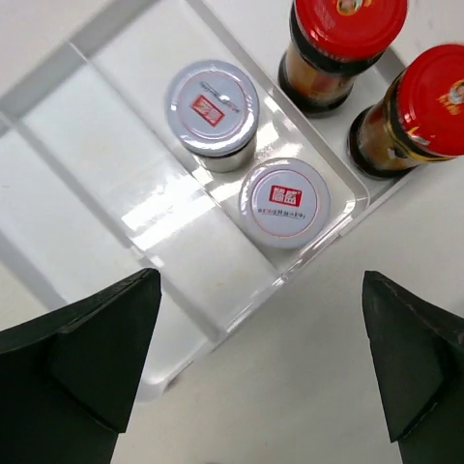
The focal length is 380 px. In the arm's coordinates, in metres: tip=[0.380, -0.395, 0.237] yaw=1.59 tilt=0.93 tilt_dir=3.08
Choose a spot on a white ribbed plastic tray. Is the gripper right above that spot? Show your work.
White ribbed plastic tray: at (90, 195)
Spot straight below the gripper: (245, 262)
Gap right in the image: about -0.138 m
Gap up in the image: about 0.060 m
Image right, in the arm's axes = (cos(yaw), sin(yaw)) = (cos(1.59), sin(1.59)) = (-0.019, 1.000)
Image up, in the arm's axes = (-sin(yaw), cos(yaw)) = (-1.000, -0.019)
Move = gap right * image right + gap up * image up = -0.138 * (-0.019, 1.000) + 0.060 * (-1.000, -0.019) = (-0.057, -0.139) m
Target = tip + move = (0.380, -0.395) + (-0.057, -0.139) = (0.323, -0.534) m
Length of the move = sqrt((-0.057)^2 + (-0.139)^2) = 0.150 m
Lined up (within 0.02 m)? 0.150 >= 0.02, so no
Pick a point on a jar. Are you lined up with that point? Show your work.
Jar: at (442, 110)
Spot straight below the gripper: (245, 262)
Gap right in the image: about 0.109 m
Gap up in the image: about 0.092 m
Image right, in the arm's axes = (cos(yaw), sin(yaw)) = (cos(1.59), sin(1.59)) = (-0.019, 1.000)
Image up, in the arm's axes = (-sin(yaw), cos(yaw)) = (-1.000, -0.019)
Move = gap right * image right + gap up * image up = 0.109 * (-0.019, 1.000) + 0.092 * (-1.000, -0.019) = (-0.094, 0.107) m
Target = tip + move = (0.380, -0.395) + (-0.094, 0.107) = (0.286, -0.288) m
Length of the move = sqrt((-0.094)^2 + 0.107^2) = 0.142 m
Lined up (within 0.02 m)? 0.142 >= 0.02, so no
